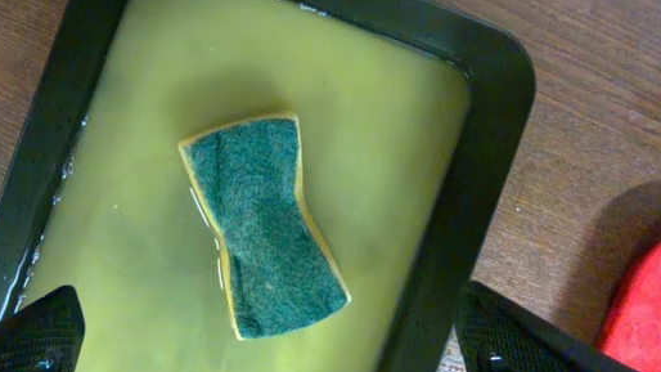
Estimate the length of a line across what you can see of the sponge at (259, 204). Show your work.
Real span ~ 9.0 cm
Edges: (235, 122), (296, 328)
Span in pixels = sqrt((296 - 235)**2 + (328 - 122)**2) = 215 px
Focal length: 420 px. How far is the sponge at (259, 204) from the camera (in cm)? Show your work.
Depth = focal length * real span / span in pixels = 420 * 9.0 / 215 = 17.6 cm
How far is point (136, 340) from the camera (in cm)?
19.9
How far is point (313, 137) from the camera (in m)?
0.204
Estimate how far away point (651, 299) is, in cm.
21.7
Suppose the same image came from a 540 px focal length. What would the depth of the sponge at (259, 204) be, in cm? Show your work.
Depth = focal length * real span / span in pixels = 540 * 9.0 / 215 = 22.6 cm
